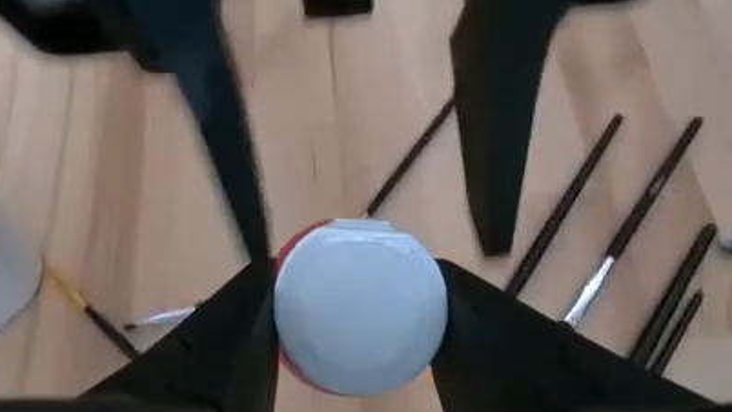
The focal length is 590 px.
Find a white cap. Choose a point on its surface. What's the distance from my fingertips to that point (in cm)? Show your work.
Where the fingertips would meet: at (354, 291), depth ≈ 11.0 cm
White cap: at (361, 299), depth ≈ 8.8 cm
Ahead = object depth - fingertip depth = 8.8 - 11.0 = -2.2 cm
Right of the fingertips ≈ -0.1 cm
Down from the fingertips ≈ -0.2 cm
Straight-line distance = sqrt(ahead^2 + right^2 + down^2) = sqrt((-2.2)^2 + (-0.1)^2 + (-0.2)^2) = 2.2 cm
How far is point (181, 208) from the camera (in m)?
0.321
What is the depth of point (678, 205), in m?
0.298
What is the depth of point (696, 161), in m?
0.309
